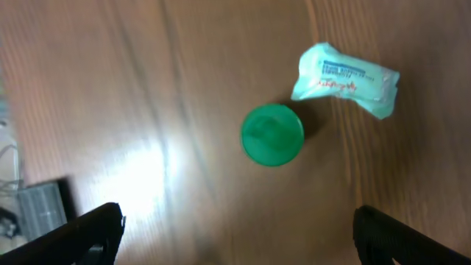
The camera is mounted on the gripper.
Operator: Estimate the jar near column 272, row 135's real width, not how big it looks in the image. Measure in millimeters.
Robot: About 64 mm.
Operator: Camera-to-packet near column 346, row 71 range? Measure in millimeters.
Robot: The depth is 274 mm.
